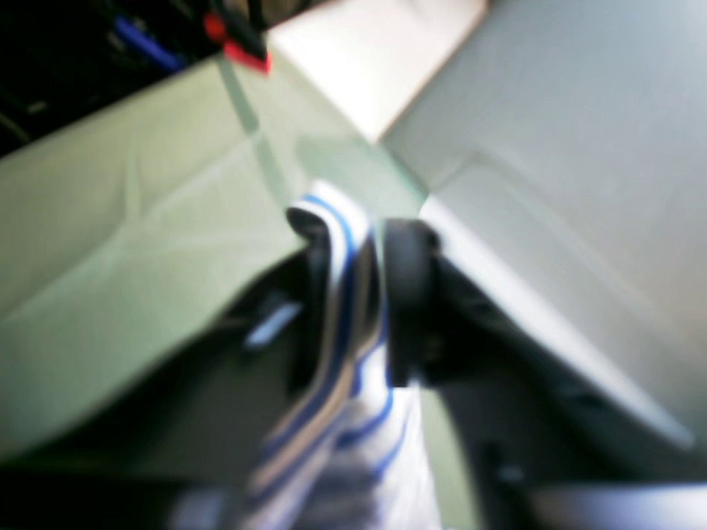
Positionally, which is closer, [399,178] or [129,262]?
[129,262]

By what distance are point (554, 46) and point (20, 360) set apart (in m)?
0.488

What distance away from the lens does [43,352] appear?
0.277m

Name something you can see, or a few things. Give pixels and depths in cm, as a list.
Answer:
- table (70, 243): 32.0 cm

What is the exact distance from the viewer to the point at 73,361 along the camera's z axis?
28.2cm

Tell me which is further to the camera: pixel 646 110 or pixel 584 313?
pixel 584 313

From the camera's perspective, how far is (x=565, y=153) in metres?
0.410

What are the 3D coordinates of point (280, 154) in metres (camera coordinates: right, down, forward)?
(-0.085, -0.131, 0.477)

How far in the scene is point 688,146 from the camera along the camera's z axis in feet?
1.156

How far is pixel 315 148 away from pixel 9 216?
0.315 meters

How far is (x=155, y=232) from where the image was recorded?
0.357 meters

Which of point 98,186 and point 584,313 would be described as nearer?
point 98,186

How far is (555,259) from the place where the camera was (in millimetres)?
496

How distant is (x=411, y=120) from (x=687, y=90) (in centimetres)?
26.1

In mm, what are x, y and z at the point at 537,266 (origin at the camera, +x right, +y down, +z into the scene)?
(242, 2, 517)

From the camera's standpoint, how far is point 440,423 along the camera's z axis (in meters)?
0.396

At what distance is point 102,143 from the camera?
375mm

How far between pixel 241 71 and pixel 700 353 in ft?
2.203
